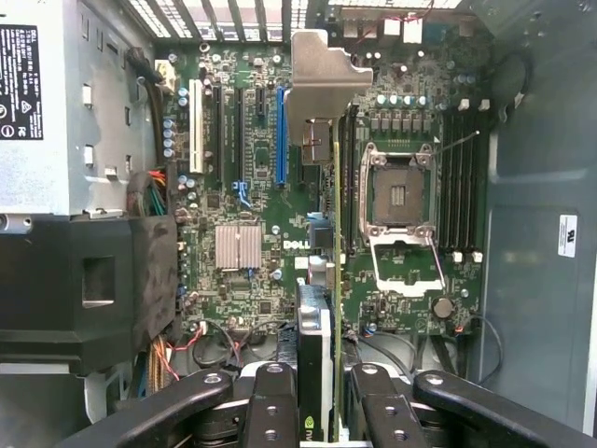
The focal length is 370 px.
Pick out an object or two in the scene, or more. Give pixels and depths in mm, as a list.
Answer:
- open cpu socket (400, 197): 364 mm
- gpu (316, 344): 120 mm
- motherboard (270, 299): 369 mm
- small finned heatsink (238, 246): 358 mm

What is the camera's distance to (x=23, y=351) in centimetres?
22.5

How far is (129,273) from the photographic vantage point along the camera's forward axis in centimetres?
24.6

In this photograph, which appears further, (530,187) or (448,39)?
(448,39)

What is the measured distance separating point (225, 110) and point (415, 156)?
0.190 m

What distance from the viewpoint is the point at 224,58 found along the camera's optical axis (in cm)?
35.0

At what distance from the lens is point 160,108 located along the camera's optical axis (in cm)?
34.8

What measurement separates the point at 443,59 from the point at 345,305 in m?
0.262

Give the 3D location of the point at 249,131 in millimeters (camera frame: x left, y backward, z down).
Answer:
(47, -356, -94)

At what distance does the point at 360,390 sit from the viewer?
0.095 meters

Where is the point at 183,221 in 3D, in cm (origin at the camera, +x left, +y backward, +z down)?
(11.0, -35.2, -0.6)

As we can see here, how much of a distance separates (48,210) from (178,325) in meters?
0.181

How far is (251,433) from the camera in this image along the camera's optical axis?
7.5 centimetres

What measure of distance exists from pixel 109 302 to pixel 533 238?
32.5 centimetres

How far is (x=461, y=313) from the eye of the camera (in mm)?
377

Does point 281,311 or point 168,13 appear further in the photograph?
point 281,311

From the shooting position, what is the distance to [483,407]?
8.6cm
